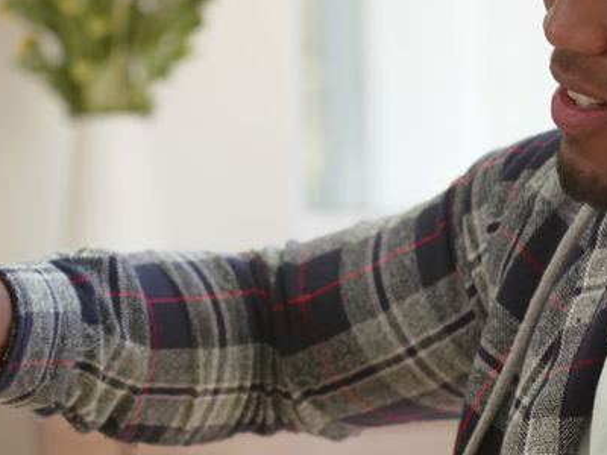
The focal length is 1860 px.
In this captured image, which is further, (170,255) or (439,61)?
(439,61)

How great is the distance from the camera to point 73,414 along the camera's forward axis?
144cm

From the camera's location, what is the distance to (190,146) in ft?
9.97

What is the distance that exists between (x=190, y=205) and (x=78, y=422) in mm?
1604

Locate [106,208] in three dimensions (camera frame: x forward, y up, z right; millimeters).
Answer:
(2781, 28, -294)

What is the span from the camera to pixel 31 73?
2.90m

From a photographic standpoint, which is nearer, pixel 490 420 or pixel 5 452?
pixel 490 420

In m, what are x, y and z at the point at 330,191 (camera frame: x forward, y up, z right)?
(3.23, 0.06, 0.05)

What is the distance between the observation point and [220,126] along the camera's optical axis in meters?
3.05

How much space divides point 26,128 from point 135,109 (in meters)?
0.20

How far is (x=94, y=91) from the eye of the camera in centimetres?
283

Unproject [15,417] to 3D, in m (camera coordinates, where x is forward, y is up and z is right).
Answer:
(2.88, -0.30, -0.45)

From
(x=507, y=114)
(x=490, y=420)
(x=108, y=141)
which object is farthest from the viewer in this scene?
(x=507, y=114)

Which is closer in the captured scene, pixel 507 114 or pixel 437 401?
pixel 437 401

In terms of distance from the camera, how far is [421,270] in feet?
4.80

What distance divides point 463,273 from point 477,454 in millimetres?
178

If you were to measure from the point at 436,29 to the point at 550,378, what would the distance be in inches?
79.1

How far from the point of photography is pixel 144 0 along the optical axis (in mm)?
2871

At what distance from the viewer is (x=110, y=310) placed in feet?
4.66

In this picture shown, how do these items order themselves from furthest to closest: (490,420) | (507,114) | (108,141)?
(507,114)
(108,141)
(490,420)

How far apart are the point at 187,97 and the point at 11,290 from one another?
171 centimetres

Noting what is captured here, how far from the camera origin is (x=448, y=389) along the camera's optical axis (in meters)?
1.51

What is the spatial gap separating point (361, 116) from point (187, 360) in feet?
5.93
